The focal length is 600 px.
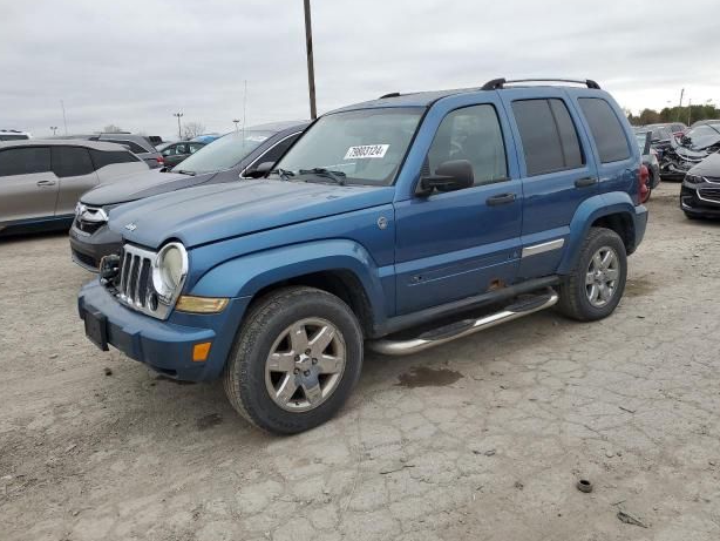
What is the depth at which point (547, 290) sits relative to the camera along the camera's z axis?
473 cm

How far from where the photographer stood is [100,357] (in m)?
4.60

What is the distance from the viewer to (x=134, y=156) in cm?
1018

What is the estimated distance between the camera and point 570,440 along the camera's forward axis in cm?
321

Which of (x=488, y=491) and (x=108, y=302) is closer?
(x=488, y=491)

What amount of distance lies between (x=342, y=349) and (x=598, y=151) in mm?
2822

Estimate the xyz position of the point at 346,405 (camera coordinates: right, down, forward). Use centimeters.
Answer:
(-8, 83, 374)

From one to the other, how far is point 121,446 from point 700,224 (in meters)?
9.36

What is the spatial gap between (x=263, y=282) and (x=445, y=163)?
1.29m

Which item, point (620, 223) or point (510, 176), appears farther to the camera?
point (620, 223)

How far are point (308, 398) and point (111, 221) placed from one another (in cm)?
180

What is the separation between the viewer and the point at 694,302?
552cm

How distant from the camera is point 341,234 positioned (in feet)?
11.1

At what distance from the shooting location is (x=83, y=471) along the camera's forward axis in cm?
313

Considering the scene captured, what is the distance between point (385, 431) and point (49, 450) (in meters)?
1.85

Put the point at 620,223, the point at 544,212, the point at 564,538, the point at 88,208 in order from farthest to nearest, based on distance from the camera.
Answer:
the point at 88,208 > the point at 620,223 > the point at 544,212 > the point at 564,538

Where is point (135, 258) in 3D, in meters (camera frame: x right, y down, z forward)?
(-1.27, -0.07, 3.42)

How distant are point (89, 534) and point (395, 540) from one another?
1336mm

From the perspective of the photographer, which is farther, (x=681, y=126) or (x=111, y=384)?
(x=681, y=126)

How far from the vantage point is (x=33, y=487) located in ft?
9.86

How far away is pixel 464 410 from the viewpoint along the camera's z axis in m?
3.61

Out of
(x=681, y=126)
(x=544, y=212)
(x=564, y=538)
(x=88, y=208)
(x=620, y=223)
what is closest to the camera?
(x=564, y=538)

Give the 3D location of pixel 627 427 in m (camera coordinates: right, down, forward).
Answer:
(1.48, 0.87, 3.33)
